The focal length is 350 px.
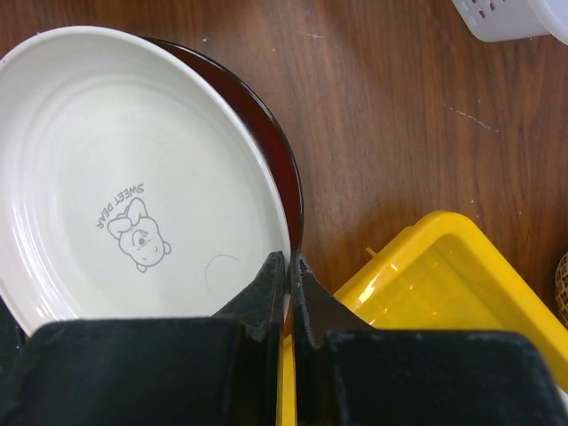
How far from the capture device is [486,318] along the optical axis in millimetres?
255

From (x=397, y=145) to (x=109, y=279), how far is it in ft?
0.685

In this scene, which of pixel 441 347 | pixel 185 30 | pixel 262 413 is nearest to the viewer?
pixel 441 347

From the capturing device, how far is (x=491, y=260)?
0.628 ft

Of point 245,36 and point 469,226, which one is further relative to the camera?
point 245,36

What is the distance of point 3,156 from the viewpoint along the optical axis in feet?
0.624

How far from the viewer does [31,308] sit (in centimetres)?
20.7

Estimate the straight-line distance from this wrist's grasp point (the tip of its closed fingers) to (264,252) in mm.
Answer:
20

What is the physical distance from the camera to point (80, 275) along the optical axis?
21.6cm

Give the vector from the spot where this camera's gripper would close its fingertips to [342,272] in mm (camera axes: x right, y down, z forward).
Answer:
(38, 21, 105)

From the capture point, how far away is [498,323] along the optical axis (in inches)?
10.00

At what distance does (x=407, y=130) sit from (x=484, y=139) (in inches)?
2.20

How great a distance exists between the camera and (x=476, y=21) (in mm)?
216

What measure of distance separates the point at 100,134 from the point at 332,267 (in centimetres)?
16.9

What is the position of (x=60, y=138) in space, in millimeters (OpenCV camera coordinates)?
(-127, -44, 191)

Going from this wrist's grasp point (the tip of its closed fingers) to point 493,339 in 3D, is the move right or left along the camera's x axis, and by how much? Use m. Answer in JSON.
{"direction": "right", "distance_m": 0.021}

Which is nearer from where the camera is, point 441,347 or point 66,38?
point 441,347

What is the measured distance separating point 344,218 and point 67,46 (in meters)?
0.185

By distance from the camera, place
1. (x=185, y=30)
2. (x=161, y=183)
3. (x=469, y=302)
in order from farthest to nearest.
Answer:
(x=469, y=302) → (x=185, y=30) → (x=161, y=183)

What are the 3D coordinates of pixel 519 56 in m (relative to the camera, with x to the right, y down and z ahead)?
(0.159, -0.113, 0.240)

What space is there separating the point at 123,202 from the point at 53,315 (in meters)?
0.085

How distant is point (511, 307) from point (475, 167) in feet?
0.325

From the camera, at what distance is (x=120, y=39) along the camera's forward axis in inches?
5.60

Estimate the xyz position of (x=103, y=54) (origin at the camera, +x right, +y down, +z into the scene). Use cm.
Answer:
(-8.5, -7.4, 15.6)

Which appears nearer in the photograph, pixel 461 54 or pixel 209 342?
pixel 209 342

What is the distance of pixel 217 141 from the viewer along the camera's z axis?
0.529 ft

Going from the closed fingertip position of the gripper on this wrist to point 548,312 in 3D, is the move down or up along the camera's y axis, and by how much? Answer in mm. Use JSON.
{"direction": "down", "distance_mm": 36}
